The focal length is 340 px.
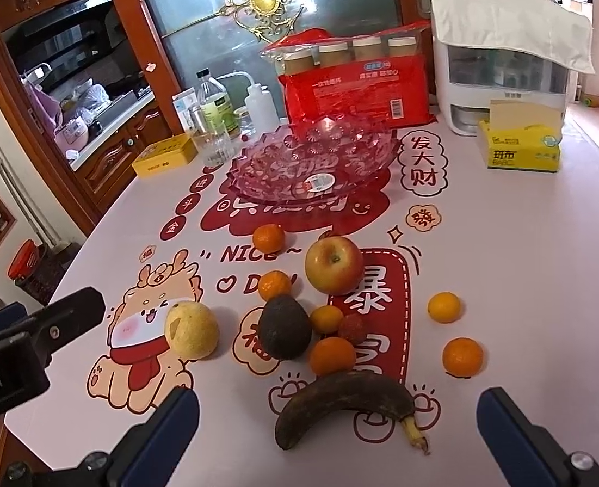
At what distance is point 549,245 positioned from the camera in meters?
0.347

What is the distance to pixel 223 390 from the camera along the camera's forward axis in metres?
0.336

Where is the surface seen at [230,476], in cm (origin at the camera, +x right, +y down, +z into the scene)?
(-7.6, 22.4, 26.5)

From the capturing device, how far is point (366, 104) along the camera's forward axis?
602 mm

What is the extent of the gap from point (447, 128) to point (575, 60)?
0.308 metres

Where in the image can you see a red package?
(356, 80)

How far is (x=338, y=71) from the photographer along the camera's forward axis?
1.852 ft

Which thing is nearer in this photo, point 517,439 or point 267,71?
point 517,439

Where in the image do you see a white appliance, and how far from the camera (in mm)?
(506, 64), 437 mm

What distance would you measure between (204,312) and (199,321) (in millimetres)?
14

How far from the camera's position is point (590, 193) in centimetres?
38.7

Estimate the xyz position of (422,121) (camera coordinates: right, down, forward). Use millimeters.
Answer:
(244, -259, 620)

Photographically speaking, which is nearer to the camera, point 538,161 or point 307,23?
point 538,161

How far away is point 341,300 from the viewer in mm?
379

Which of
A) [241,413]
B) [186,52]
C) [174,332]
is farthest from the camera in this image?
[186,52]

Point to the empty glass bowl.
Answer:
(315, 160)

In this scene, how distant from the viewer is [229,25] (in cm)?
69.0

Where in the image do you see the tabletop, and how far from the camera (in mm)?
[526, 265], 337 mm

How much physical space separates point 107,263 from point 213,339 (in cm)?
37.9

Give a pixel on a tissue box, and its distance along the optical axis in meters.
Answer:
[522, 147], 0.431 meters

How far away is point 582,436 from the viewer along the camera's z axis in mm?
185

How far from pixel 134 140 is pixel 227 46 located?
1210 mm
